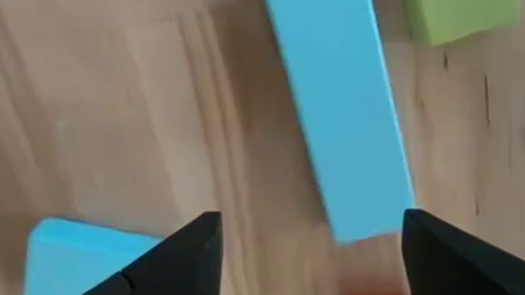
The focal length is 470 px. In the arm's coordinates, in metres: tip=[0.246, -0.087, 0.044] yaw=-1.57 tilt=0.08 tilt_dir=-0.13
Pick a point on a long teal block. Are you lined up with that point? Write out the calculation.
Long teal block: pixel (337, 94)
Where the gripper would land: (302, 156)
Error right in the image: about 0.009 m
Error up in the image: about 0.025 m
Image right, in the arm's axes = (cos(yaw), sin(yaw)) = (cos(-1.57), sin(-1.57)) = (0.001, -1.000)
Image up, in the arm's axes = (-sin(yaw), cos(yaw)) = (1.000, 0.001)
Move = error right * image right + error up * image up = 0.009 * (0.001, -1.000) + 0.025 * (1.000, 0.001) = (0.025, -0.009) m
Target = tip + move = (0.246, -0.087) + (0.025, -0.009) = (0.271, -0.096) m
Length of the move = sqrt(0.025^2 + (-0.009)^2) = 0.027 m
Lined up (within 0.02 m)? 0.027 >= 0.02, so no
